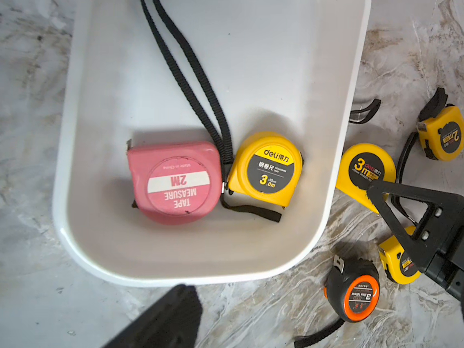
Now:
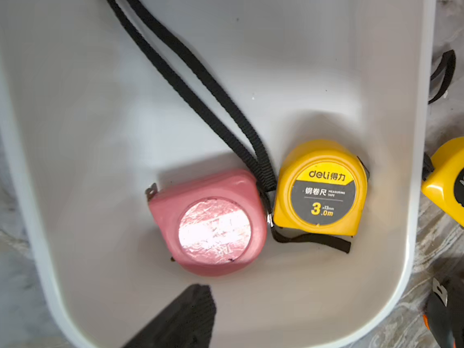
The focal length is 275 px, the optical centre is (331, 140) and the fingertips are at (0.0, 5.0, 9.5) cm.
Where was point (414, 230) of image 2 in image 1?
[328, 211]
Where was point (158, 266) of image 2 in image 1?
[115, 211]
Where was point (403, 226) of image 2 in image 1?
[322, 204]
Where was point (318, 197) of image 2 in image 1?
[267, 171]
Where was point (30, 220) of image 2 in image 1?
[65, 140]
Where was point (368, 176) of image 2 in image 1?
[303, 163]
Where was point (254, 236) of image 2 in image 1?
[211, 194]
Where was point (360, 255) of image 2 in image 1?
[286, 223]
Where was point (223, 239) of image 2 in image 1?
[185, 192]
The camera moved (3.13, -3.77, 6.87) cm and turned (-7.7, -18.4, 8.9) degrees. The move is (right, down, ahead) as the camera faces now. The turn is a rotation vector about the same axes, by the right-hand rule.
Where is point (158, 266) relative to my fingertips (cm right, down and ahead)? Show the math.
In image 1: (115, 211)
Lens distortion: small
With the camera's turn undone = (115, 211) rotated by (7.7, 18.4, -8.9) degrees = (244, 185)
Shift in x = 244 - 158 = 86 px
Pixels from centre = 244 - 331 = -87 px
Depth = (focal length · move right - pixels from centre · move ahead) / shift = (275 · 3.13 - (-87) · 6.87) / 86 = (860.75 - (-597.69)) / 86 = 1458.44 / 86 = 17.0 cm
Right of the camera ≈ -10.6 cm
Down from the camera ≈ 7.2 cm
From the fingertips = (right, down, depth) - fingertips = (-10.6, 7.2, 17.0) - (0.0, 5.0, 9.5) = (-10.6, 2.2, 7.5) cm
Would the fingertips close on that exact spot? no
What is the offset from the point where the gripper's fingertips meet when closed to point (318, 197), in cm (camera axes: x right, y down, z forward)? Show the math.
In image 1: (267, 171)
Lens distortion: small
With the camera's turn undone = (267, 171) rotated by (7.7, 18.4, -8.9) degrees = (359, 136)
Shift in y = 136 - 197 = -61 px
Pixels from centre = 136 - 140 = -4 px
Depth = (focal length · move down - pixels from centre · move ahead) / shift = (275 · (-3.77) - (-4) · 6.87) / (-61) = (-1036.75 - (-27.48)) / (-61) = -1009.27 / (-61) = 16.5 cm
Right of the camera ≈ -0.7 cm
Down from the camera ≈ 3.2 cm
From the fingertips = (right, down, depth) - fingertips = (-0.7, 3.2, 16.5) - (0.0, 5.0, 9.5) = (-0.7, -1.8, 7.0) cm
Would the fingertips close on that exact spot? no
